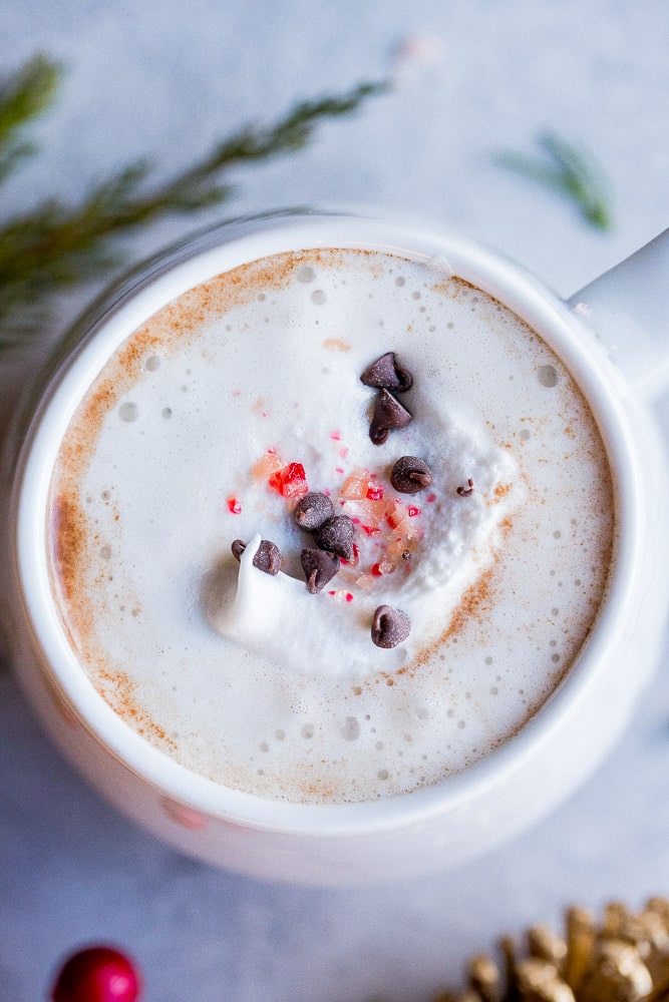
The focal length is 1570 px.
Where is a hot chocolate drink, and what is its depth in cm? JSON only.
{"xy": [397, 493], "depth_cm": 22.1}
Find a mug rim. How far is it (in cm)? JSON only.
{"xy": [191, 276], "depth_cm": 22.1}
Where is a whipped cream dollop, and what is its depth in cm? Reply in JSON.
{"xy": [385, 558], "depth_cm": 22.4}
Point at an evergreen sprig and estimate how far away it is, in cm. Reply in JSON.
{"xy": [568, 176], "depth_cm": 28.4}
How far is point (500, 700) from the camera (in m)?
0.225
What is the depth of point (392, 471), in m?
0.220
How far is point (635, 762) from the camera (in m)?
0.285
